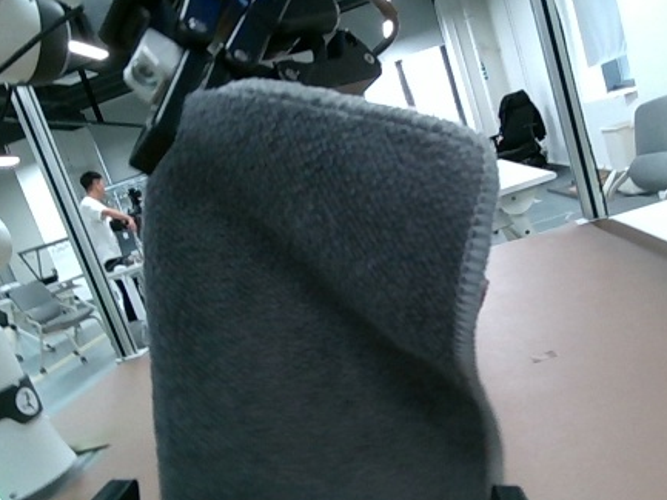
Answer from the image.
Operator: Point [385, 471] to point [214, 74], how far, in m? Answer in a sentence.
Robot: The distance of point [385, 471] from point [214, 74] is about 0.152 m.
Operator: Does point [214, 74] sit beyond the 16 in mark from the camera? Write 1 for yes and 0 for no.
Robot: 0
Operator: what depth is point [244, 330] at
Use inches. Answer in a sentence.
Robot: The camera sees point [244, 330] at a depth of 6.8 in.
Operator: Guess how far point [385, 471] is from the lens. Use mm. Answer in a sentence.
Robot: Relative to the camera, point [385, 471] sits at a depth of 173 mm.
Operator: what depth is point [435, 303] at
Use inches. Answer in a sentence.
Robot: The depth of point [435, 303] is 5.9 in.
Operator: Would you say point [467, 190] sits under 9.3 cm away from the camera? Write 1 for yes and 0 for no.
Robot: 0
